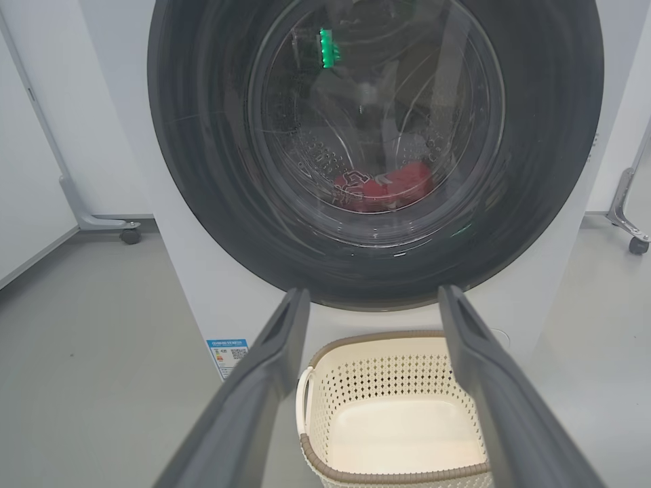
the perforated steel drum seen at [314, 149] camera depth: 461mm
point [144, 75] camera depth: 356mm
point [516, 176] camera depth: 360mm
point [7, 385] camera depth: 683mm
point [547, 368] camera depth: 593mm
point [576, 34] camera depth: 273mm
